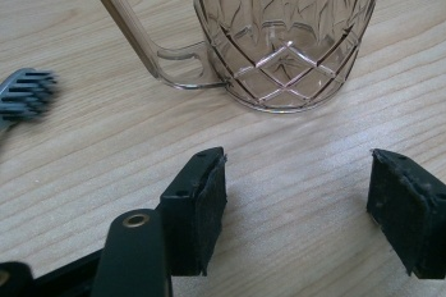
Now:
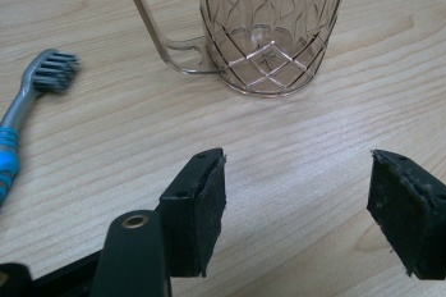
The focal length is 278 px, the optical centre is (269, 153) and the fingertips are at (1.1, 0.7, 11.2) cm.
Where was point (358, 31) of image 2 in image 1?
[397, 20]
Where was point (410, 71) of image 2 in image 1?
out of view
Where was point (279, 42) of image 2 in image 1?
[298, 42]
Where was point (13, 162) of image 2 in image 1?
out of view
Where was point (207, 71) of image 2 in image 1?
[209, 84]
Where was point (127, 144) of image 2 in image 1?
[113, 183]
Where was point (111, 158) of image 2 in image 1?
[93, 201]
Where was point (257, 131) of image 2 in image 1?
[273, 159]
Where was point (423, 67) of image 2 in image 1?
out of view
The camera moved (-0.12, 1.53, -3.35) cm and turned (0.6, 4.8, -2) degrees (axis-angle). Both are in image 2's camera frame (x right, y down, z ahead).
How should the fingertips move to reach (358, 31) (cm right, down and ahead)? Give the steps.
Match in image 1: (397, 20)
Lens distortion: small
Corrected for the turn = (397, 20) rotated by (-0.6, -4.8, 2) degrees = (374, 32)
Shift in x = 374 - 358 = 16 px
Pixels from centre = 374 - 269 = 105 px
Depth = (focal length * move right - pixels from centre * move ahead) / shift = (278 * (-0.12) - 105 * (-3.35)) / 16 = (-33.36 - (-351.75)) / 16 = 318.39 / 16 = 19.9 cm
Right of the camera = (x - centre x) * depth / focal length = (358 - 269) * 19.9 / 278 = 6.4 cm
Down from the camera = (y - centre y) * depth / focal length = (31 - 153) * 19.9 / 278 = -8.7 cm
From the fingertips = (right, down, depth) - fingertips = (6.4, -8.7, 19.9) - (1.1, 0.7, 11.2) = (5.3, -9.4, 8.7) cm
Would closing now pinch that exact spot? no
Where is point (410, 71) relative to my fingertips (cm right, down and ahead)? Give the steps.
Match in image 1: out of view, so can't triangulate
Depth ≈ 18.7 cm
Right of the camera = (x - centre x) * depth / focal length = (410 - 269) * 18.7 / 278 = 9.5 cm
Down from the camera = (y - centre y) * depth / focal length = (71 - 153) * 18.7 / 278 = -5.5 cm
From the fingertips = (right, down, depth) - fingertips = (9.5, -5.5, 18.7) - (1.1, 0.7, 11.2) = (8.4, -6.2, 7.5) cm
Would closing now pinch that exact spot? no
